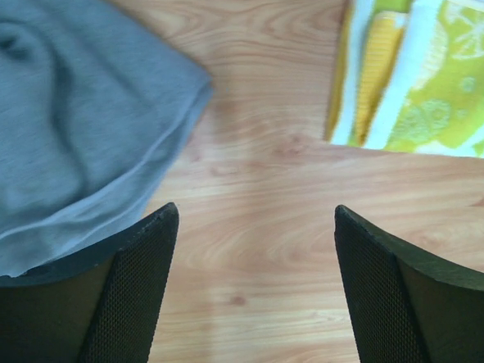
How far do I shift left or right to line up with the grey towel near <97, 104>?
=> left by 11.7 centimetres
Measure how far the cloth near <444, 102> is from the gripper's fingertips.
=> 19.8 centimetres
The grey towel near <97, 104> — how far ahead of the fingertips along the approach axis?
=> 10.4 centimetres
